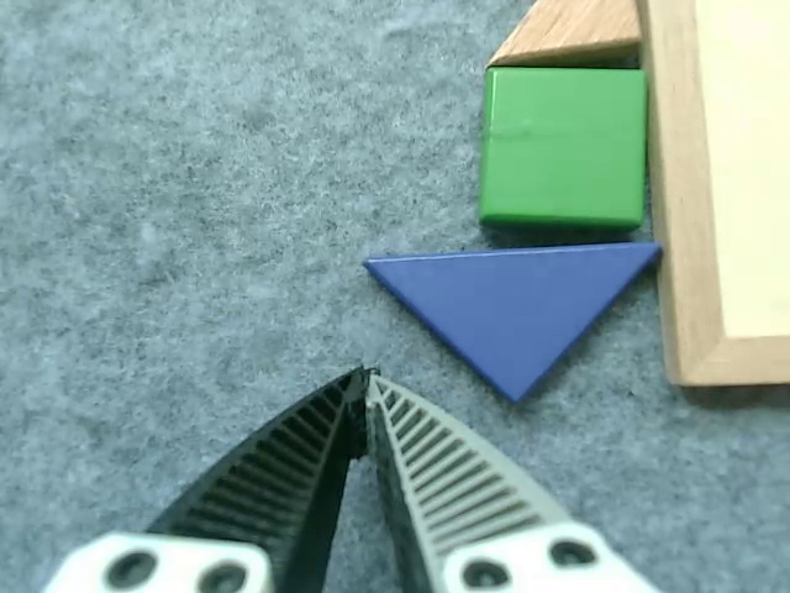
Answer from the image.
The physical width of the green square comes out to 3.3 cm.
